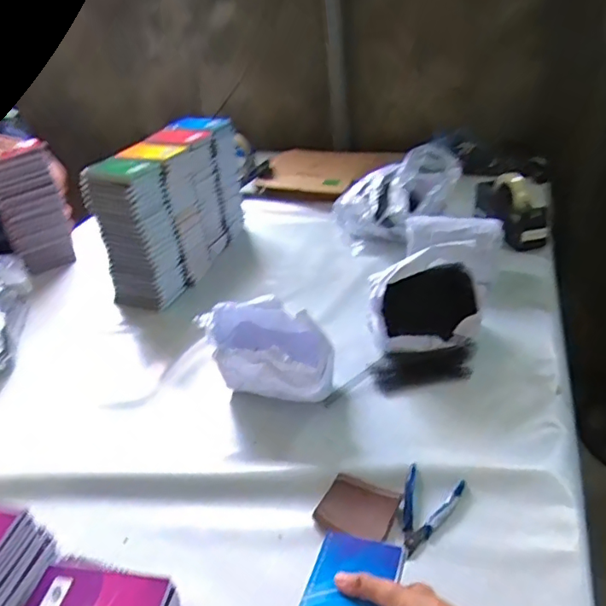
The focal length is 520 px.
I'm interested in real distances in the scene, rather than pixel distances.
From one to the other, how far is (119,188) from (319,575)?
79.8 cm

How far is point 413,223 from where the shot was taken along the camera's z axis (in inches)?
43.34

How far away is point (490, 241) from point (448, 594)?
27.09 inches

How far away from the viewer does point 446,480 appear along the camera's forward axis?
0.676 metres

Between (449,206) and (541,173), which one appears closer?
(449,206)

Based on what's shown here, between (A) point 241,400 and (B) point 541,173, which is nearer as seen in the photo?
(A) point 241,400

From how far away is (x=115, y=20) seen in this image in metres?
1.937

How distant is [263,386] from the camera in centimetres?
78.0

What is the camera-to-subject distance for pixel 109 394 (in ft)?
3.116

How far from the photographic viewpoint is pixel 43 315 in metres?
1.117

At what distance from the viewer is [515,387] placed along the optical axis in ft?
2.712

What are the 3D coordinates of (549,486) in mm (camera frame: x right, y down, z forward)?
(317, 236, 669)

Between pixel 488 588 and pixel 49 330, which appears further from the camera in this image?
pixel 49 330

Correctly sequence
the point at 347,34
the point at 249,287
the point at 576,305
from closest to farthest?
the point at 249,287
the point at 576,305
the point at 347,34

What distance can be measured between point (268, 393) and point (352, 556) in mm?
315

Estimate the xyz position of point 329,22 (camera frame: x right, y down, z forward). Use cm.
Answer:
(9.3, -97.2, 180.3)

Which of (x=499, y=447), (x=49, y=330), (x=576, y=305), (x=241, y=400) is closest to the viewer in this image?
(x=499, y=447)

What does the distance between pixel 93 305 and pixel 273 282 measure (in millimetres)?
399

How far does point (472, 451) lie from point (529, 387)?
178mm

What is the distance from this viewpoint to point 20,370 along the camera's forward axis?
3.134ft

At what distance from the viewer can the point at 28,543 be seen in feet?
1.684

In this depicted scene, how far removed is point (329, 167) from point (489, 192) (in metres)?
0.518

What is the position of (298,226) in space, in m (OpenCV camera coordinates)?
(-0.013, -0.214, 1.457)
